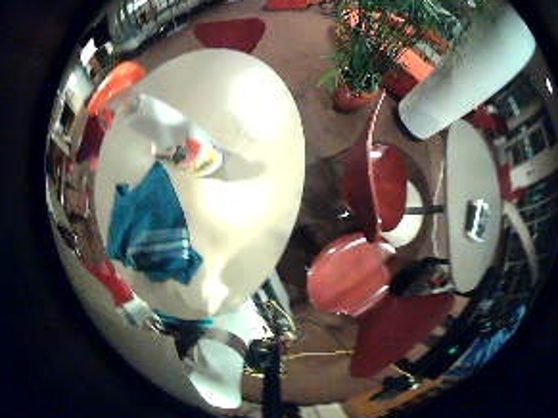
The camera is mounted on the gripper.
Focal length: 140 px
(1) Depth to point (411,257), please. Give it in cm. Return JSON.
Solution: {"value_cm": 112.1}
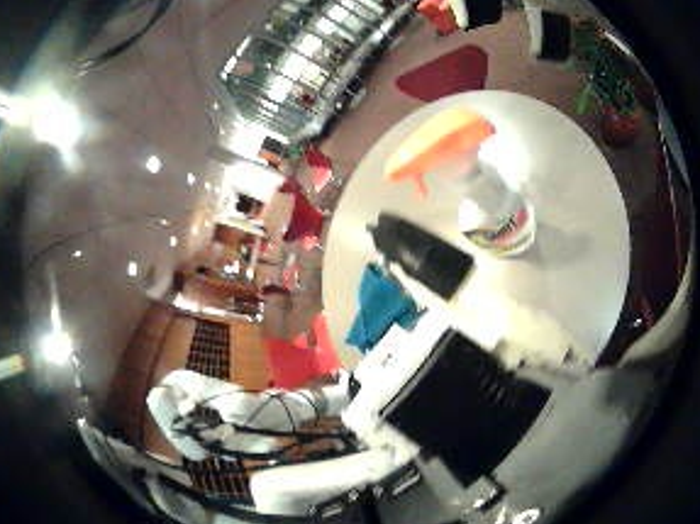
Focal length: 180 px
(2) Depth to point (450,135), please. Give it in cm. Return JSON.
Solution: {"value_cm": 10.6}
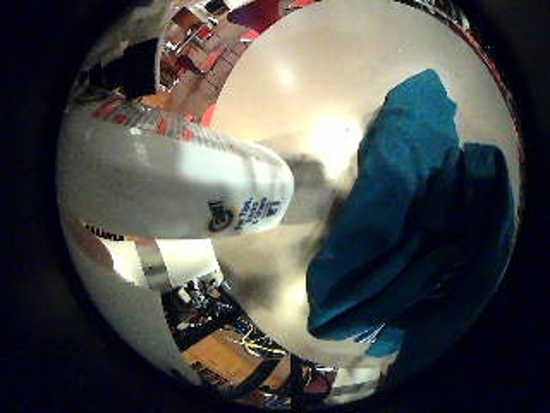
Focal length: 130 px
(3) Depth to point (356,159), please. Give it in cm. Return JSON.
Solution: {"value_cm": 10.6}
